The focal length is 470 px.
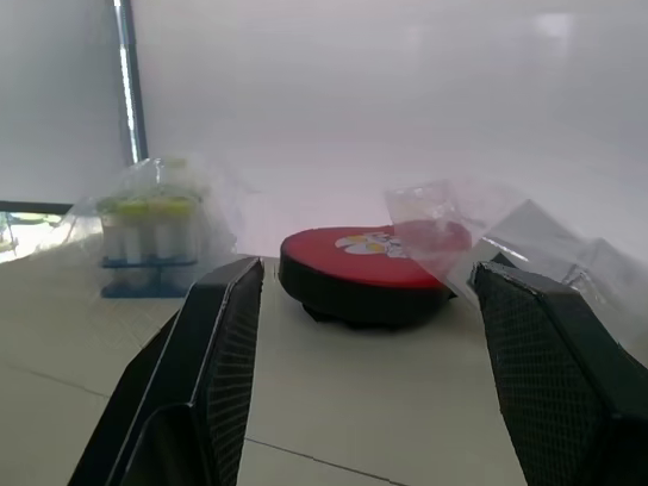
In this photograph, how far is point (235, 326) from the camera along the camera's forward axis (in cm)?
7.5

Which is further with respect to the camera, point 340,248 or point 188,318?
point 340,248

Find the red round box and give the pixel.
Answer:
(363,274)

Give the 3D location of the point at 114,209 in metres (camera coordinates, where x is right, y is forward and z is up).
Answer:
(-0.257, 0.568, 0.042)

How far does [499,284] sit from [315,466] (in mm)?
247

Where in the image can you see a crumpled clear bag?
[528,247]

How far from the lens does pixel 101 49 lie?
0.829 m

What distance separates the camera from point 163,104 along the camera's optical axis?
0.844 meters

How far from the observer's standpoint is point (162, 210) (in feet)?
1.879

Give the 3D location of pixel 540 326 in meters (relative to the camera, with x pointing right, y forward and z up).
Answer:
(0.034, 0.075, -0.013)

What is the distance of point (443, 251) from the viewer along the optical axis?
1.448 ft

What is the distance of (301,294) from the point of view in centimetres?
48.8

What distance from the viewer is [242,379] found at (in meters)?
0.078

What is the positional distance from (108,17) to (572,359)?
95.2 cm

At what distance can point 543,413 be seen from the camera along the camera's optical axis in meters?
0.072

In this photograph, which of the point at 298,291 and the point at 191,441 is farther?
the point at 298,291

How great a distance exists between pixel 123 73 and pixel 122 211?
0.400 m
